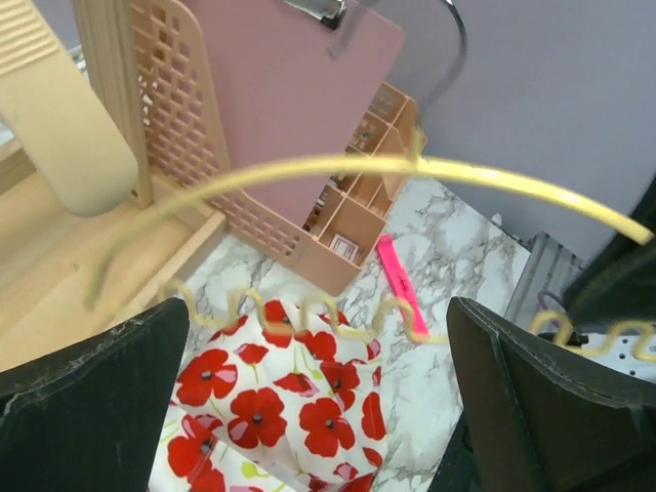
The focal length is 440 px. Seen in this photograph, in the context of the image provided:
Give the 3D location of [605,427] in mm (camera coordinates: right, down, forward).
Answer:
(40, 26, 62)

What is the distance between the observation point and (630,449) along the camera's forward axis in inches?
2.23

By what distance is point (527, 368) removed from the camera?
0.09 meters

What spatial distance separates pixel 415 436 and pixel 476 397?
0.46 m

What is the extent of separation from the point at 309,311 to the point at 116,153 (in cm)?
43.9

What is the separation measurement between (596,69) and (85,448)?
68.5 centimetres

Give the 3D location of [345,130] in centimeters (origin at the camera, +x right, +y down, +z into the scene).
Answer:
(1.9, -12.1, 46.8)

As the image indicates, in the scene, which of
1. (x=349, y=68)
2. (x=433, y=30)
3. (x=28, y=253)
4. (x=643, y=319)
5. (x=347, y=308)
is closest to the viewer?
(x=643, y=319)

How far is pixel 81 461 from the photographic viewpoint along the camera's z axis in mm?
86

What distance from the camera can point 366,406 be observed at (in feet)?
1.74

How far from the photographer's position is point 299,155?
1.649 feet

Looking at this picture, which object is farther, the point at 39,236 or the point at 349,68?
the point at 39,236

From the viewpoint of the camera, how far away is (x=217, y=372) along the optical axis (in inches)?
17.96

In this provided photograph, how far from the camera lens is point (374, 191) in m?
0.63

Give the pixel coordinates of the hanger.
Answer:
(396, 165)

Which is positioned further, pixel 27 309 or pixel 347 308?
pixel 347 308

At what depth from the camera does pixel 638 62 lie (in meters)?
0.54

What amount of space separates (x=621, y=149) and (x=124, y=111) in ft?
2.11
